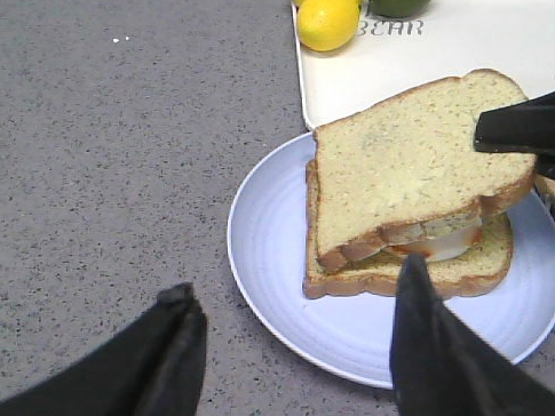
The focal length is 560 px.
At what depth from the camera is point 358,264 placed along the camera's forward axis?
358mm

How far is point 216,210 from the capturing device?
0.424m

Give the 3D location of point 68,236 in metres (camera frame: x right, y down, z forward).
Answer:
(-0.147, 0.020, 0.408)

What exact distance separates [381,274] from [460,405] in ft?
0.889

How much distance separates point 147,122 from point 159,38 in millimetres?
138

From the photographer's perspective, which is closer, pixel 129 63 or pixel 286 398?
pixel 286 398

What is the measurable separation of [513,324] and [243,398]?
0.171m

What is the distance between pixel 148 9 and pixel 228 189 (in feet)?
0.975

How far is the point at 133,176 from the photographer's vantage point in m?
0.448

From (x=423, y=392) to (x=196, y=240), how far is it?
0.314 metres

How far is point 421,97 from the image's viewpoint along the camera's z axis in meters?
0.367

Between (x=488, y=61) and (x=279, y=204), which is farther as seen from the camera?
(x=488, y=61)

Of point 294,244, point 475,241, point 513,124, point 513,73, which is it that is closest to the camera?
point 513,124

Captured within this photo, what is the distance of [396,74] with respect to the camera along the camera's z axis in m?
0.544

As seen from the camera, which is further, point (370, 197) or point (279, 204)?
point (279, 204)

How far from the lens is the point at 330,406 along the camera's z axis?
1.053 ft

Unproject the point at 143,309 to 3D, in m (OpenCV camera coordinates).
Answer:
(-0.085, 0.064, 0.365)

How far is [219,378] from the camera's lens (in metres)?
0.332

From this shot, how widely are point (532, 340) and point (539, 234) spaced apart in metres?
0.088

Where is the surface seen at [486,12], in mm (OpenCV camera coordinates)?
(238, -223, 626)

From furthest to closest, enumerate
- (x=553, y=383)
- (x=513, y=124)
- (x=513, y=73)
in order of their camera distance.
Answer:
(x=513, y=73)
(x=553, y=383)
(x=513, y=124)

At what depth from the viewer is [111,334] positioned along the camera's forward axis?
0.353m

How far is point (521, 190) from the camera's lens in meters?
0.302
